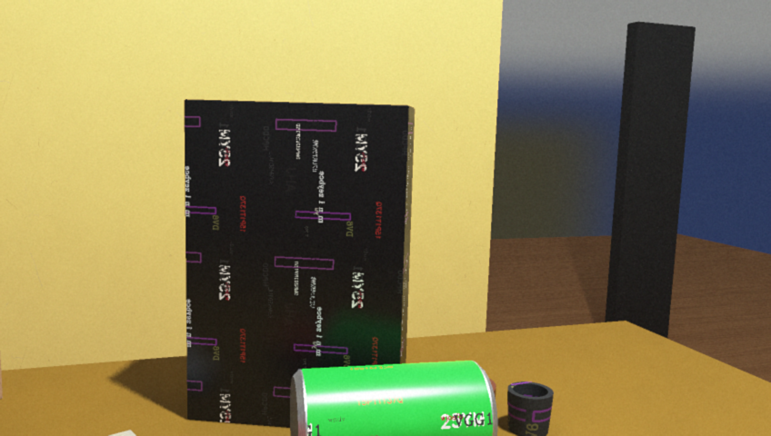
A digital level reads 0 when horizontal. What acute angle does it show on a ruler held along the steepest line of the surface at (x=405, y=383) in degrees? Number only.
29
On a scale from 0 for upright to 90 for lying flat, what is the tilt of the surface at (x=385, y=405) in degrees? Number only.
38
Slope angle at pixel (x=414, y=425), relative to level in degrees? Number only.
74
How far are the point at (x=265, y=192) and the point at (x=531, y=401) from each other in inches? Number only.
9.3
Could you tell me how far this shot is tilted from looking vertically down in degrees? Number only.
82
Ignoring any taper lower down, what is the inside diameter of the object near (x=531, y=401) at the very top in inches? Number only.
1.0
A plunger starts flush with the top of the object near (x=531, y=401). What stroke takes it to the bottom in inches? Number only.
1.1
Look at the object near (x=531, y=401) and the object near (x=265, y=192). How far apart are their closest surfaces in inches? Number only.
3.0
